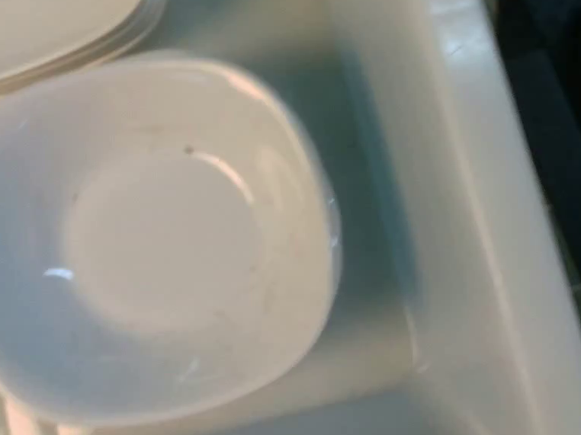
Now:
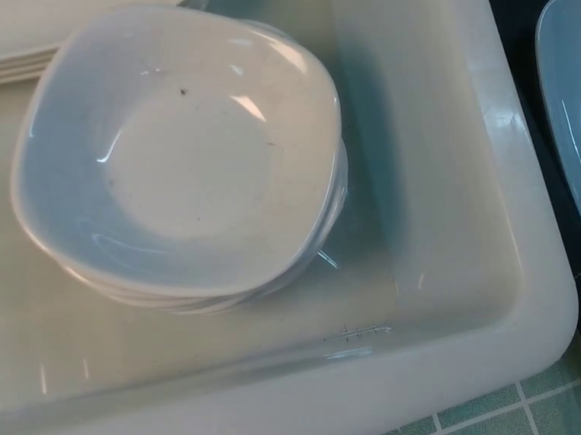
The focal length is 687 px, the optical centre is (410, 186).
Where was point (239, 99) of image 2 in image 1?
[201, 150]
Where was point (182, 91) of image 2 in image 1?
[129, 145]
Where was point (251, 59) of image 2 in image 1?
[210, 104]
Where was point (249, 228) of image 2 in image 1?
[215, 322]
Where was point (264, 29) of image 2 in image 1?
[226, 64]
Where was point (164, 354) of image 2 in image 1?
[142, 426]
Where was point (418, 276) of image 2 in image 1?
[433, 351]
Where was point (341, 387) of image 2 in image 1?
out of view
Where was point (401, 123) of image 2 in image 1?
[408, 179]
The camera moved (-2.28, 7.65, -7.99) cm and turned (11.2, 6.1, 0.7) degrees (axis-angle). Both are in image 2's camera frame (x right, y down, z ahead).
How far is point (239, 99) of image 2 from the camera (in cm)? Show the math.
In image 1: (201, 150)
Lens distortion: small
With the camera's turn undone = (201, 150) rotated by (-11.2, -6.1, -0.7) degrees = (116, 290)
Shift in y = 290 - 99 = 191 px
Pixels from centre = 290 - 186 = 104 px
Depth = (focal length * move down - pixels from centre * move ahead) / shift = (687 * 7.65 - 104 * (-7.99)) / 191 = (5255.55 - (-830.96)) / 191 = 6086.51 / 191 = 31.9 cm
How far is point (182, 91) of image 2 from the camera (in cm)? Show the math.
In image 1: (129, 145)
Lens distortion: small
With the camera's turn undone = (129, 145) rotated by (-11.2, -6.1, -0.7) degrees = (37, 286)
Shift in y = 286 - 91 = 195 px
Pixels from centre = 286 - 186 = 100 px
Depth = (focal length * move down - pixels from centre * move ahead) / shift = (687 * 7.65 - 100 * (-7.99)) / 195 = (5255.55 - (-799)) / 195 = 6054.55 / 195 = 31.0 cm
